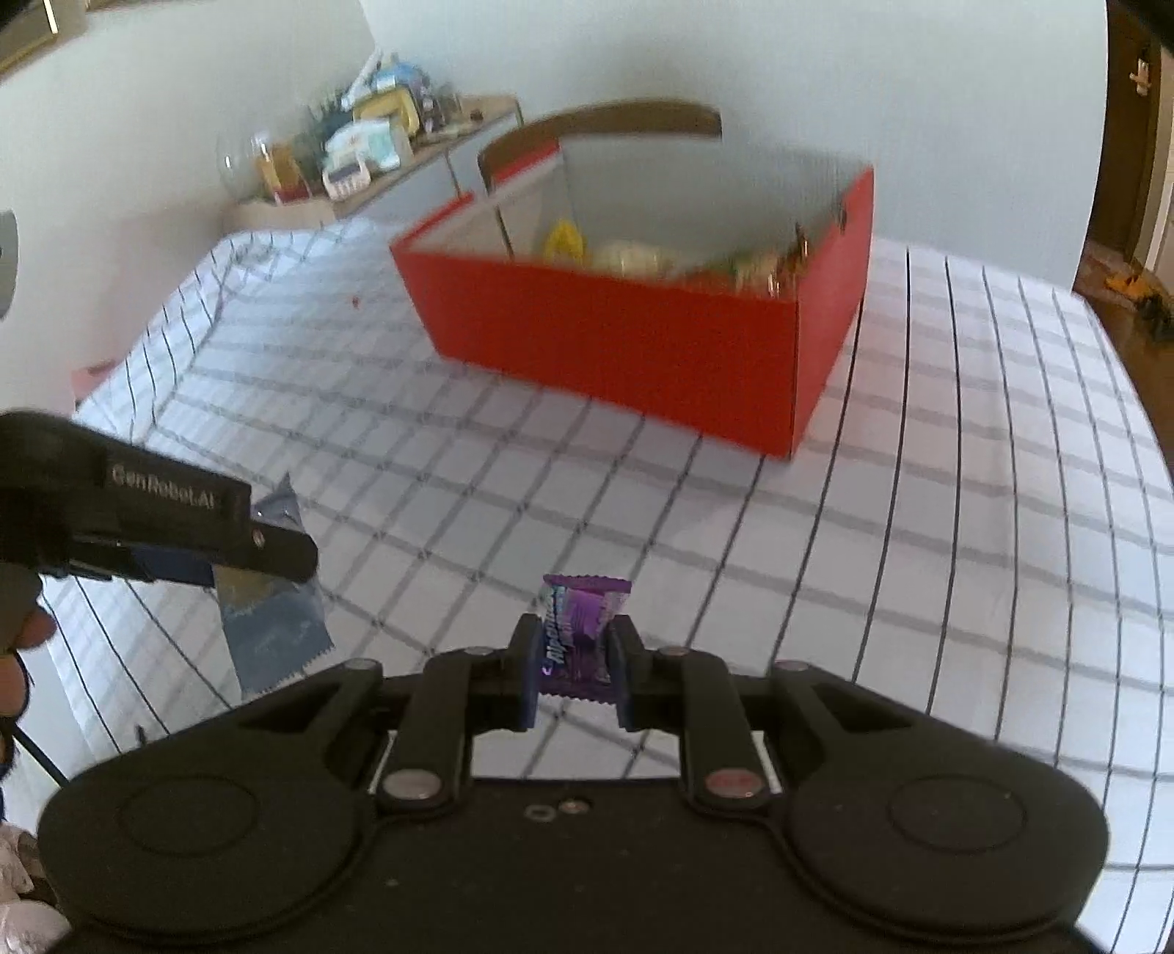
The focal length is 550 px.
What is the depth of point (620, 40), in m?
0.812
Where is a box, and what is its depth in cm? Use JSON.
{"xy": [731, 365], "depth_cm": 24.5}
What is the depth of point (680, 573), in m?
0.256
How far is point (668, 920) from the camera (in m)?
0.037
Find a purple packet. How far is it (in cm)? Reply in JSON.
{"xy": [580, 604], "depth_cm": 14.0}
